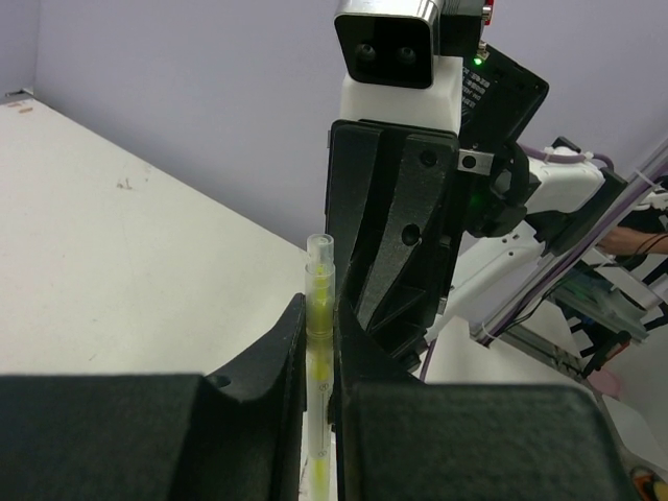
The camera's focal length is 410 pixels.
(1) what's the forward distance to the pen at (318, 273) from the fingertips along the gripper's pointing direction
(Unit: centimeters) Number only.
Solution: 0.9
